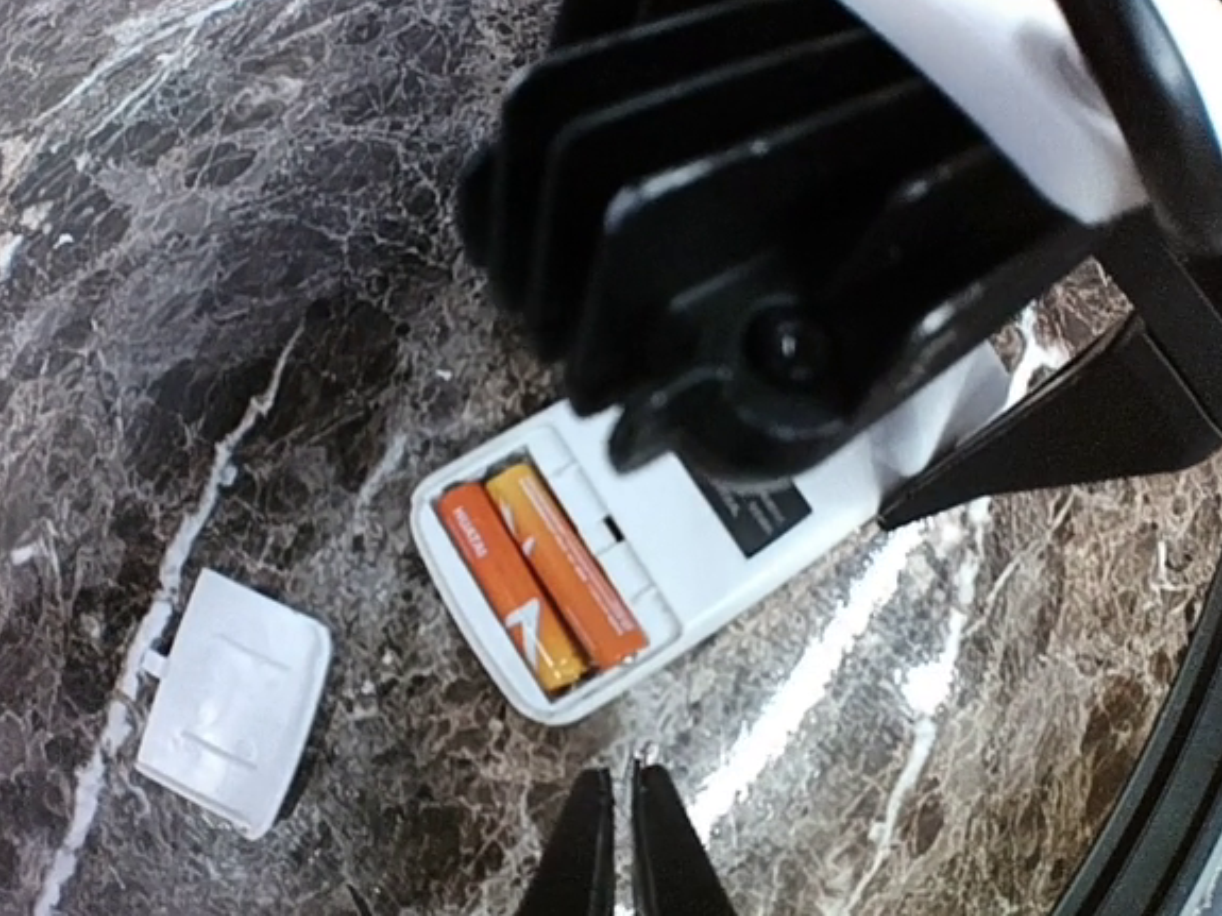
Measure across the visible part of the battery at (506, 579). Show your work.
Real size ~ 4.3 cm
Opposite edges: (453, 490), (570, 686)
Apparent size = sqrt((570 - 453)**2 + (686 - 490)**2) = 228 px
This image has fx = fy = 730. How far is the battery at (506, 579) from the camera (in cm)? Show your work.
Distance from the camera = focal length * real size / apparent size = 730 * 4.3 / 228 = 13.8 cm
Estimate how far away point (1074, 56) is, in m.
0.031
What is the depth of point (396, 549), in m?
0.145
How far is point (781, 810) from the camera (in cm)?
13.9
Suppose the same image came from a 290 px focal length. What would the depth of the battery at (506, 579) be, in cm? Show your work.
Distance from the camera = focal length * real size / apparent size = 290 * 4.3 / 228 = 5.5 cm
